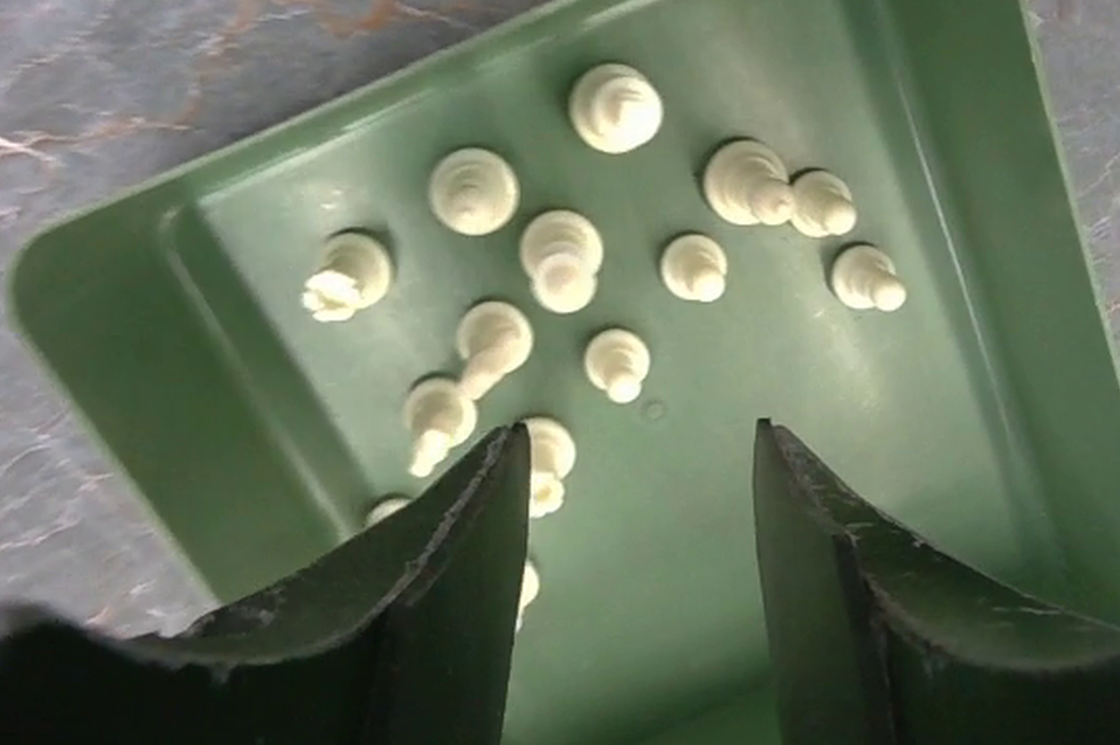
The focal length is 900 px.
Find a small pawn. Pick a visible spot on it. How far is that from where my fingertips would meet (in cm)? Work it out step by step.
Where the fingertips would meet: pixel (640, 448), depth ≈ 14.9 cm
Small pawn: pixel (492, 338), depth ≈ 21.5 cm
Ahead = object depth − fingertip depth = 21.5 − 14.9 = 6.6 cm
Right of the fingertips ≈ -3.6 cm
Down from the fingertips ≈ -1.8 cm
Distance = √(ahead² + right² + down²) = √(6.6² + (-3.6)² + (-1.8)²) = 7.7 cm
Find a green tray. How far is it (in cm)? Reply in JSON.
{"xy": [817, 26], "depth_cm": 20.9}
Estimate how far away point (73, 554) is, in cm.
22.6
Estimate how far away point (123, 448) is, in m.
0.162
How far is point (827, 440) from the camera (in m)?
0.241
